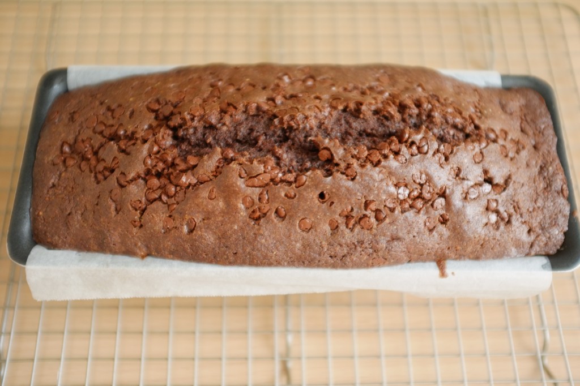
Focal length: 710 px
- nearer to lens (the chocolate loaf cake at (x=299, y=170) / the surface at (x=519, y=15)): the chocolate loaf cake at (x=299, y=170)
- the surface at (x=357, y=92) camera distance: 36.4 cm
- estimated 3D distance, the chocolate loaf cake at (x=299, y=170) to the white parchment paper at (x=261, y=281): 5.9 cm
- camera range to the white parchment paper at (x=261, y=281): 35.5 cm
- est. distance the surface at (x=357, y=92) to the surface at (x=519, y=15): 16.9 cm
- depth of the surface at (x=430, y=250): 34.9 cm
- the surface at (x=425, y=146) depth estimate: 34.6 cm
